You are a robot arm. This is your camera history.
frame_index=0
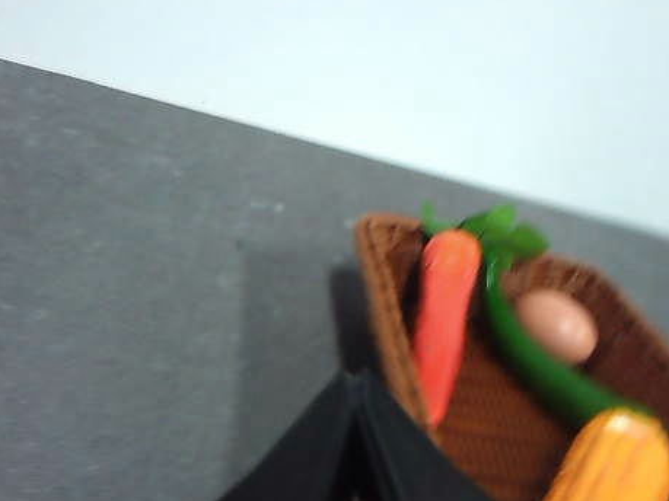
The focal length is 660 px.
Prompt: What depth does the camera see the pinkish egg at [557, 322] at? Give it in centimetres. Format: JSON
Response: {"value_cm": 43.7}

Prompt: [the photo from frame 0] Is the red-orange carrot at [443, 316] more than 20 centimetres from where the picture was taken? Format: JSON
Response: {"value": true}

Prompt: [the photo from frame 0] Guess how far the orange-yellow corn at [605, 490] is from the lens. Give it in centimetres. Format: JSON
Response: {"value_cm": 28.6}

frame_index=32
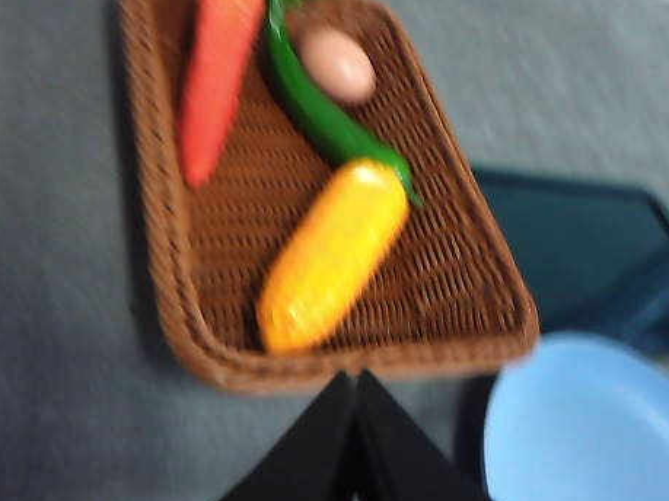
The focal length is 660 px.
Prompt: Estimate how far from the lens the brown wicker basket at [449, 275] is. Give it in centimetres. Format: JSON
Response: {"value_cm": 38.4}

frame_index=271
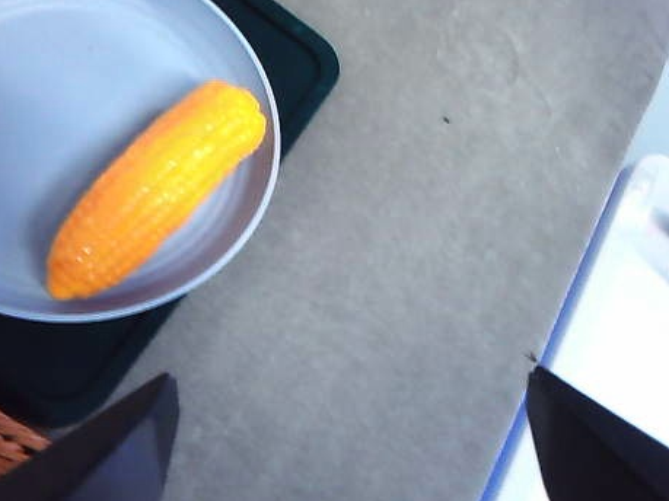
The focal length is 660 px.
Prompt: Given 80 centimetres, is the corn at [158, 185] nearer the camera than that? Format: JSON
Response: {"value": true}

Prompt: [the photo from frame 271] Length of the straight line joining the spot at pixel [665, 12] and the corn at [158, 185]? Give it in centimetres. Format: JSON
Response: {"value_cm": 44.5}

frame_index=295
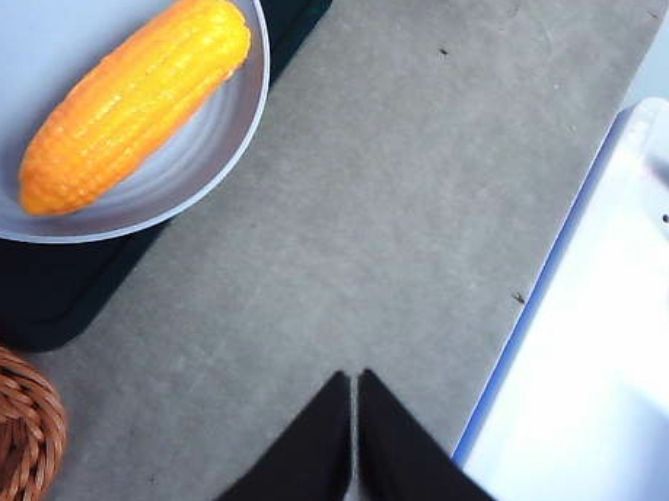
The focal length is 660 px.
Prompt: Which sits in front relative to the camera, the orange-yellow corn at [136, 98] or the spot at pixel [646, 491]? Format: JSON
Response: {"value": "orange-yellow corn at [136, 98]"}

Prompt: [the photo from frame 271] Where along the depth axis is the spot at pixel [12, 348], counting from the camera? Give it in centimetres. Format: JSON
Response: {"value_cm": 32.8}

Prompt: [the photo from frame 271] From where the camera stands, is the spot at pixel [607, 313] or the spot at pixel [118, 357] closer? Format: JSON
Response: {"value": "spot at pixel [118, 357]"}

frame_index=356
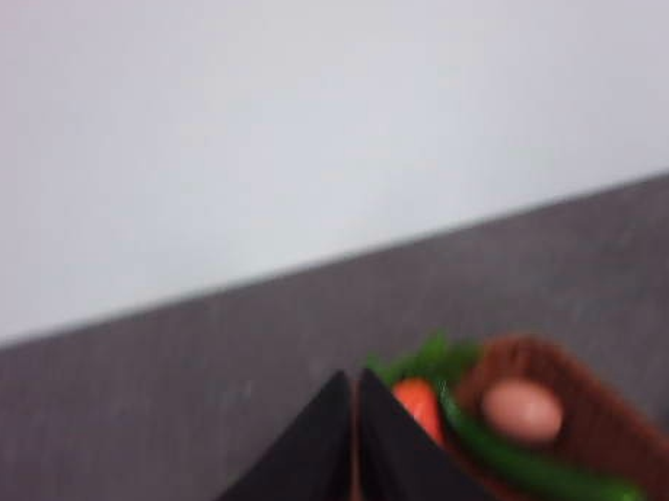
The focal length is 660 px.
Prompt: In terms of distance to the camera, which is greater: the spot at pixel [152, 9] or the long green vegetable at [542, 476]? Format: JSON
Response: {"value": "spot at pixel [152, 9]"}

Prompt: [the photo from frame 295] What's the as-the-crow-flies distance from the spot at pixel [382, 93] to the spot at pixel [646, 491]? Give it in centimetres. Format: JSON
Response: {"value_cm": 29.9}

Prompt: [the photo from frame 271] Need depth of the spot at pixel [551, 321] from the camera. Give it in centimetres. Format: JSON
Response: {"value_cm": 42.7}

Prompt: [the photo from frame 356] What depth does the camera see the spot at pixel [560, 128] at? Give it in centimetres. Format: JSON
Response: {"value_cm": 84.9}

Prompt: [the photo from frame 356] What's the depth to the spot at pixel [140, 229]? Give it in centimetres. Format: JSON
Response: {"value_cm": 73.6}

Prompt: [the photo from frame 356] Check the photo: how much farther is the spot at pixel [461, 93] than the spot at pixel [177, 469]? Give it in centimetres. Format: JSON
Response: {"value_cm": 23.2}

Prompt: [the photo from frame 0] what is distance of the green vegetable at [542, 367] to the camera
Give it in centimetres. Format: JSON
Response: {"value_cm": 40.4}

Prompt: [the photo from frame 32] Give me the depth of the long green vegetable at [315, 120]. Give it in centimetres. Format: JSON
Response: {"value_cm": 42.1}

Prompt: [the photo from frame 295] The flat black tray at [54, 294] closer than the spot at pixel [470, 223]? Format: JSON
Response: {"value": true}

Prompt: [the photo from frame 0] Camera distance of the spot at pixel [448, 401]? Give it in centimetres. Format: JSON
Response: {"value_cm": 35.7}

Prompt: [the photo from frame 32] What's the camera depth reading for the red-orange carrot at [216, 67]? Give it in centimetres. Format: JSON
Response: {"value_cm": 38.3}

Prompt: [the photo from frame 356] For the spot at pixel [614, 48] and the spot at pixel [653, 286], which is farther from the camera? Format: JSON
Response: {"value": "spot at pixel [614, 48]"}

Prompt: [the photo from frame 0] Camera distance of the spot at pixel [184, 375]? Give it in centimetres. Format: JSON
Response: {"value_cm": 35.5}

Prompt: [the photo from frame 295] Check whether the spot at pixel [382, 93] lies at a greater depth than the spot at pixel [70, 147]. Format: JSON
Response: {"value": true}

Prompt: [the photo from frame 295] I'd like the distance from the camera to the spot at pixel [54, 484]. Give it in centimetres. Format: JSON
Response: {"value_cm": 31.5}

